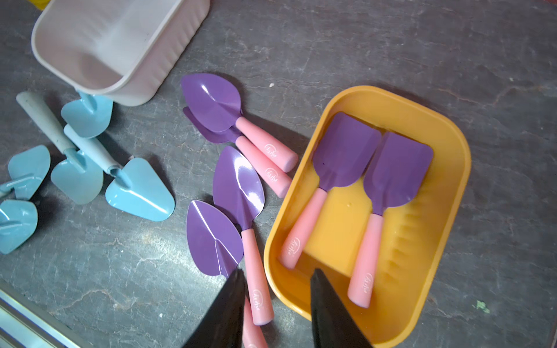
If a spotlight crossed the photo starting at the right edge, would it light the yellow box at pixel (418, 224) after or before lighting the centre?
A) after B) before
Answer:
B
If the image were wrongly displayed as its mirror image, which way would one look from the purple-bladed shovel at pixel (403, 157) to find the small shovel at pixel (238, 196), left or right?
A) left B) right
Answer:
B
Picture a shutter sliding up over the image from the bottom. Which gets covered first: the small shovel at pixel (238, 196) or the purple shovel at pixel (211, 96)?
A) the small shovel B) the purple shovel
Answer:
A
